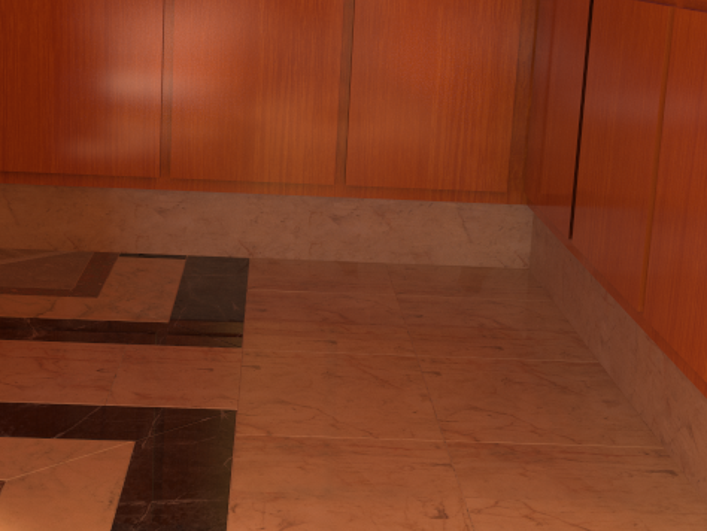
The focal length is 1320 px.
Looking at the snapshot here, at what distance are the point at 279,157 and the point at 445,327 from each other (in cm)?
101

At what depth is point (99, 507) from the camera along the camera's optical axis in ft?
8.89

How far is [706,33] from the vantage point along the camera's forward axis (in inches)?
112

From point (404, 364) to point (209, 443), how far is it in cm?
82

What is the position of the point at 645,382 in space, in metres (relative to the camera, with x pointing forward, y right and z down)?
(3.40, 0.74, 0.30)

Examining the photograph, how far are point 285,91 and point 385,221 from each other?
23.9 inches

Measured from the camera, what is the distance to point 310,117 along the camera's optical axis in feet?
15.4

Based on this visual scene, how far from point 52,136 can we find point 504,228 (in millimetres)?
1671

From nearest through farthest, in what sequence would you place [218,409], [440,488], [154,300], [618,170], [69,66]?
[440,488], [218,409], [618,170], [154,300], [69,66]

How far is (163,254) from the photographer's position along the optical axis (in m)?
4.84

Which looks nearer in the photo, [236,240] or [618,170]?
[618,170]

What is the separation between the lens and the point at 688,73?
9.71 feet

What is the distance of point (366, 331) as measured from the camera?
402cm

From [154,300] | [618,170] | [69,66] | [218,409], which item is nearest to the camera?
[218,409]

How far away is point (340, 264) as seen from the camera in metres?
4.82

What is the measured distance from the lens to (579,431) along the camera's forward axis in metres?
3.29

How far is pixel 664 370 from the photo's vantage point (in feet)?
10.6

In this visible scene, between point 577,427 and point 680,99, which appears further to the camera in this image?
point 577,427

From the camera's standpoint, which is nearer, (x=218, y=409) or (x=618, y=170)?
(x=218, y=409)

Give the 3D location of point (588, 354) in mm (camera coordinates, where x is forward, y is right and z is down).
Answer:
(3923, 693, 261)

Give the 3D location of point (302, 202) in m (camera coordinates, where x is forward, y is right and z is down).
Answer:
(4.82, -0.19, -0.23)

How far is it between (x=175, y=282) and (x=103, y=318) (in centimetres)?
49

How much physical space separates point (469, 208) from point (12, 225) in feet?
5.46
